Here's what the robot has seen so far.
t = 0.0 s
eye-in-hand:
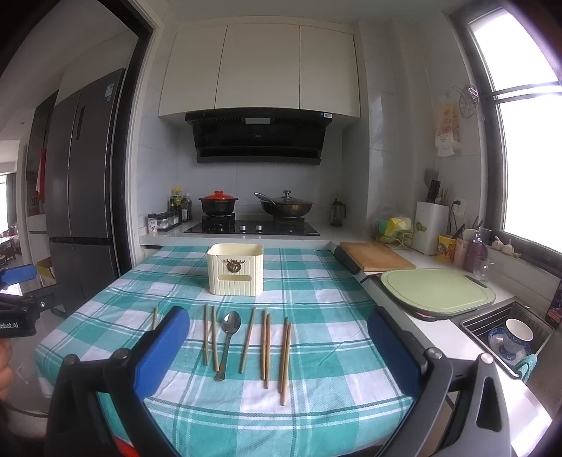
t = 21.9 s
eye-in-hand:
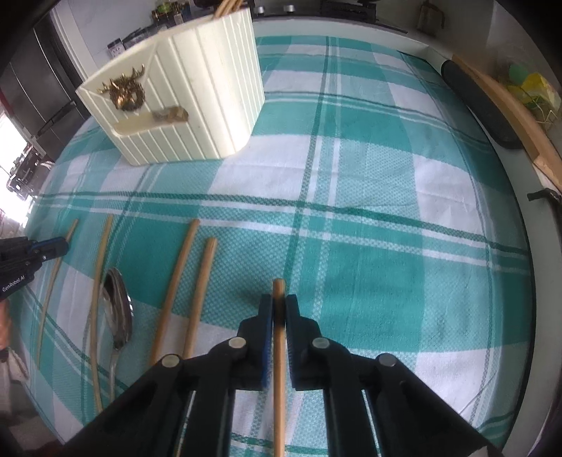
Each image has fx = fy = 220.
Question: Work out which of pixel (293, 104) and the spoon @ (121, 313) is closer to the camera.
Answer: spoon @ (121, 313)

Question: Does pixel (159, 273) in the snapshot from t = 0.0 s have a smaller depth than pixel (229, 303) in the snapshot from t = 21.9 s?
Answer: no

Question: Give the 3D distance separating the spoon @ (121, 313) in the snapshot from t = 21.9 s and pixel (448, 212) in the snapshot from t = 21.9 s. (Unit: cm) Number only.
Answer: 27.6

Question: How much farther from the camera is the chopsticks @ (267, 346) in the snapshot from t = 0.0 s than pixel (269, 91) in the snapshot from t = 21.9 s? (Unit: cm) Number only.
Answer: 17.3

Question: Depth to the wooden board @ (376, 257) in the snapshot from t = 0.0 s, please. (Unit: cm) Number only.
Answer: 74.6

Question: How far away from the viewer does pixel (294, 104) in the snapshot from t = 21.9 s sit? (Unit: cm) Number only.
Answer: 21.1

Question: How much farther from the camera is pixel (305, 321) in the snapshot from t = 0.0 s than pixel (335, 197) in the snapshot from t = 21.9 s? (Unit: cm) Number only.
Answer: 33.9

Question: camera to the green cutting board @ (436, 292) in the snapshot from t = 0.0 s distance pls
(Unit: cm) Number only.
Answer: 46.3

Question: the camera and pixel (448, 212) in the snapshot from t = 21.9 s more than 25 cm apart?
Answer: no

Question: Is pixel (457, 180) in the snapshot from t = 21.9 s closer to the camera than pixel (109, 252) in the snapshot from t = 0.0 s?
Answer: yes

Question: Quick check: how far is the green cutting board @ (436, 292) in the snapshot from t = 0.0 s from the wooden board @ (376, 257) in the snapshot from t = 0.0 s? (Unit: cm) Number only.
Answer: 30.2

